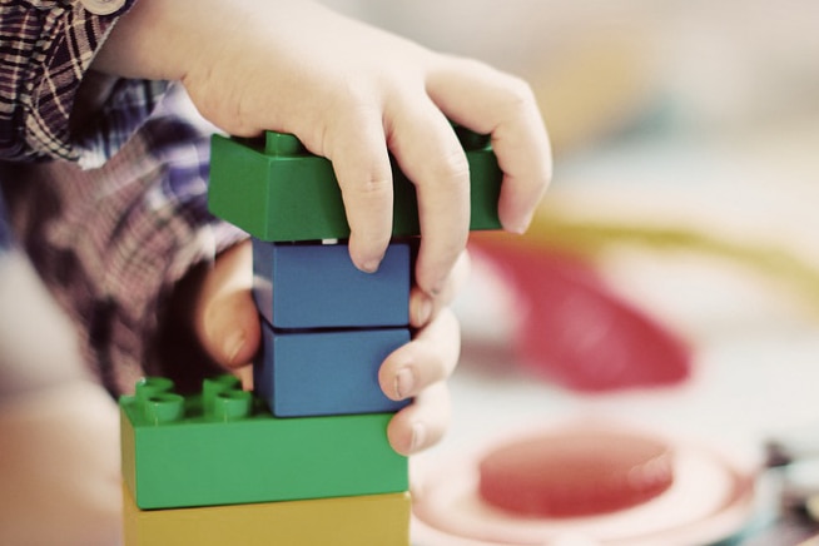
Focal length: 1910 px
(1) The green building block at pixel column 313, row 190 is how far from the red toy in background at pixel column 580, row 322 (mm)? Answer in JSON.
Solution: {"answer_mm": 330}
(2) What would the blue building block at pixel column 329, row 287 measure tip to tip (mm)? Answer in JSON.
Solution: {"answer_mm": 35}
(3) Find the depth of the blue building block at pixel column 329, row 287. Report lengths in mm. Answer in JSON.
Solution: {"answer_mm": 431}
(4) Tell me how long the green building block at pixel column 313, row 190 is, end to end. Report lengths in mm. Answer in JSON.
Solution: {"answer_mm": 64}
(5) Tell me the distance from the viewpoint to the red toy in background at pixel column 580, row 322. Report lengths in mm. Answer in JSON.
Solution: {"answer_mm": 737}
